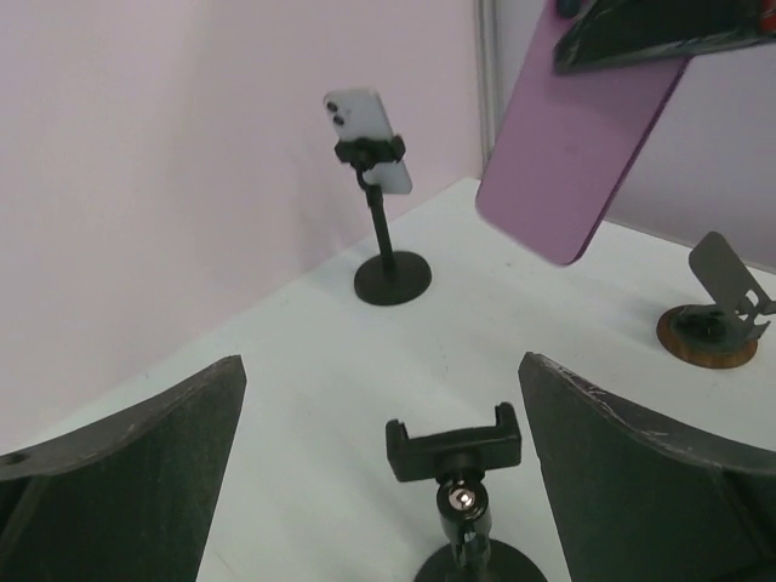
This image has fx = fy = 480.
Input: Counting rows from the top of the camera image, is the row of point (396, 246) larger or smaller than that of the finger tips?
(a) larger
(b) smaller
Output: (b)
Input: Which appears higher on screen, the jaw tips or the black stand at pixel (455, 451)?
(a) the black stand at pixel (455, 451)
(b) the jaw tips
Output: (b)
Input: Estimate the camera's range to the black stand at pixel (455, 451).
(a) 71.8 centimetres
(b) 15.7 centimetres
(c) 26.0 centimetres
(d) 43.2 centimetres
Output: (c)
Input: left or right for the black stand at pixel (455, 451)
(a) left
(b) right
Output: (b)
